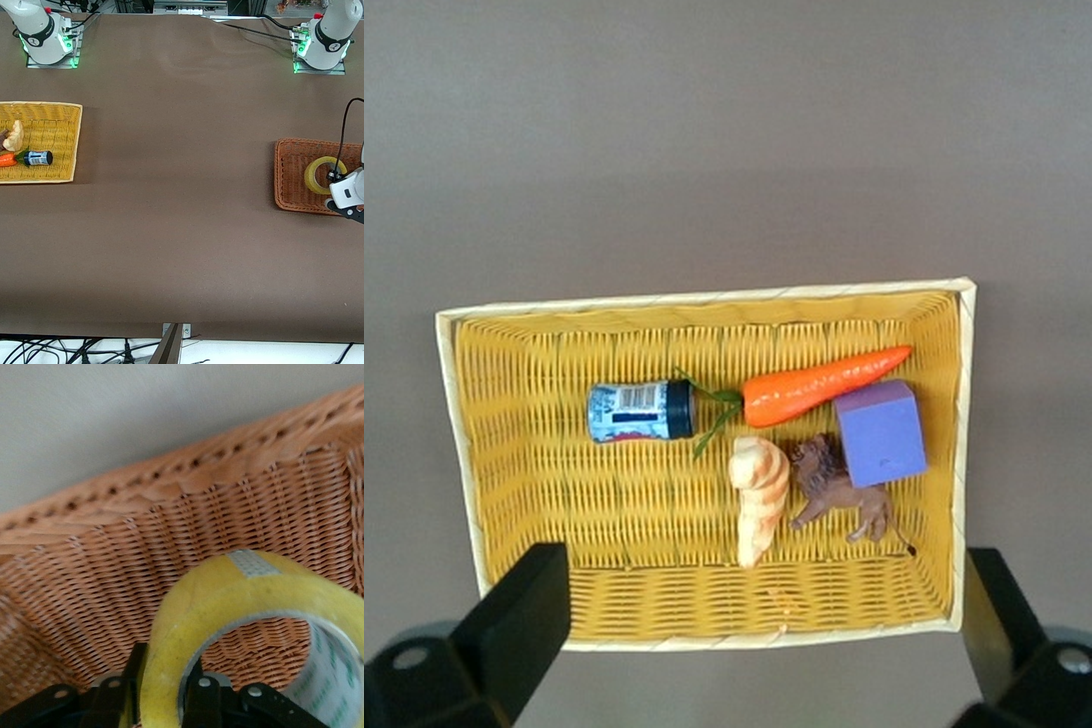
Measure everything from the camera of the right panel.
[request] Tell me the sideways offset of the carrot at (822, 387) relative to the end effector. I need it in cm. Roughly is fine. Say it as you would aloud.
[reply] Right two centimetres.
